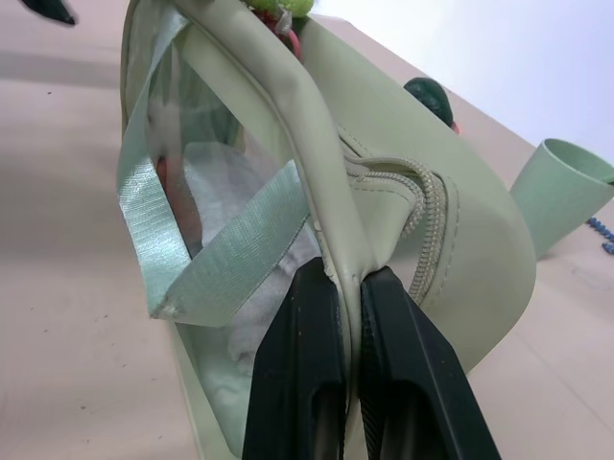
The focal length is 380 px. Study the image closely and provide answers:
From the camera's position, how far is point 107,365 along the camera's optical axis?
188 millimetres

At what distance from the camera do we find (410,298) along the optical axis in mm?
73

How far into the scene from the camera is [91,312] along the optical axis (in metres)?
0.206

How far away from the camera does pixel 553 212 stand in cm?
31.0

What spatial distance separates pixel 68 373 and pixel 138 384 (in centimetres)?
3.3

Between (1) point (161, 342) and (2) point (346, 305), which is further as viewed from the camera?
(1) point (161, 342)

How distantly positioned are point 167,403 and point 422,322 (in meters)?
0.158

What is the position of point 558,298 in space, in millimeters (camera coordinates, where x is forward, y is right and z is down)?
(329, 225, 61)

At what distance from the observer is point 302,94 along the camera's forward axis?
0.100 metres

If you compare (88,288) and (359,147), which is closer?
(359,147)

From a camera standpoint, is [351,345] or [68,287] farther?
[68,287]

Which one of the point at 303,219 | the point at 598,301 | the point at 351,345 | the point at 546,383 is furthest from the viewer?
the point at 598,301

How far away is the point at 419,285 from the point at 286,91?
0.062m

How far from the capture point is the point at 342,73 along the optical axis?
14.6 cm

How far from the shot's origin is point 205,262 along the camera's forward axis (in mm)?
104

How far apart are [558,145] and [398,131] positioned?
11.15 inches

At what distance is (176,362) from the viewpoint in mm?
198

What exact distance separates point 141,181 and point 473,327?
14.5 centimetres

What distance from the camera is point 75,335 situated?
0.194 meters

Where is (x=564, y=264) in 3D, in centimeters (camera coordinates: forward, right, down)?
(37.2, 26.0, 3.5)

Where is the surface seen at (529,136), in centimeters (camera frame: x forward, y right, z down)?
(61.5, 37.1, -15.2)

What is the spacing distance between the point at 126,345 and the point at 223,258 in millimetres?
129

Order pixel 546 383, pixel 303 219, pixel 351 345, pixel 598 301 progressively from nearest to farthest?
pixel 351 345
pixel 303 219
pixel 546 383
pixel 598 301
